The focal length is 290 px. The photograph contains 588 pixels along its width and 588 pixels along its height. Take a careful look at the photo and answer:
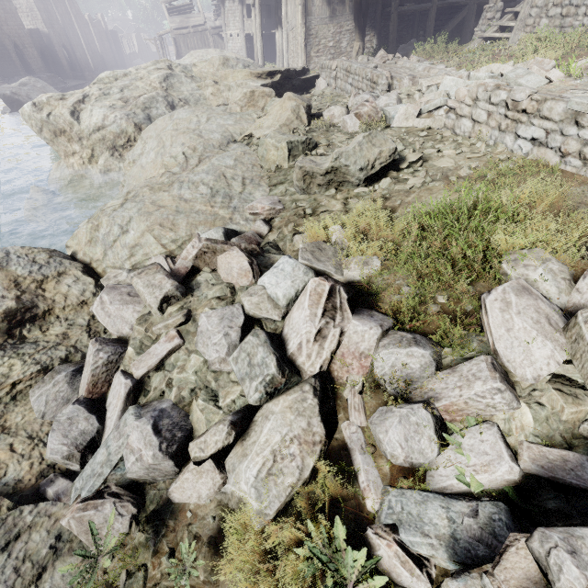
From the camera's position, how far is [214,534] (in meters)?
1.73

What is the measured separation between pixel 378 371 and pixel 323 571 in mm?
1017

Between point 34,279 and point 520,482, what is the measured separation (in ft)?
15.4

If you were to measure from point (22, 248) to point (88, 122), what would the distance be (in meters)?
7.23

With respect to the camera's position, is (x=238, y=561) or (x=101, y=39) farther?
(x=101, y=39)

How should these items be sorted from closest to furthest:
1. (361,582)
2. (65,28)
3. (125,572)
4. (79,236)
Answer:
(361,582)
(125,572)
(79,236)
(65,28)

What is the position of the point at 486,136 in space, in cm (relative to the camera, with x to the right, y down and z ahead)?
(249, -204, 380)

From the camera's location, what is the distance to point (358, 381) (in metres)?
1.94

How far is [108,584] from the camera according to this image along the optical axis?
184cm

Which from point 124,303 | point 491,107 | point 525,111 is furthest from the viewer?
point 491,107

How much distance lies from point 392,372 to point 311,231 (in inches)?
70.4

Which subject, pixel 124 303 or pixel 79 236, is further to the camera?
pixel 79 236

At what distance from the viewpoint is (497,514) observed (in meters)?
1.22

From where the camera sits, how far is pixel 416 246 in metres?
2.54

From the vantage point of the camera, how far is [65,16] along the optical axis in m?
52.2

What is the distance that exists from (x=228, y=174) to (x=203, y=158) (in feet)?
3.80

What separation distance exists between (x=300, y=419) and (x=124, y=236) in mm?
3394

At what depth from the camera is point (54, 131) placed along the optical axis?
29.1 feet

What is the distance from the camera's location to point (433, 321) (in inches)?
83.2

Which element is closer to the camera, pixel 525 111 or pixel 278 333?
pixel 278 333

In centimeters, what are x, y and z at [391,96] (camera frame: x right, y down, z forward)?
(189, -380, 568)

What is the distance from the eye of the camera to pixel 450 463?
1.46 meters

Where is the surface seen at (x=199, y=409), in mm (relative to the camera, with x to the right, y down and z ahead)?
(-705, 863, 2201)
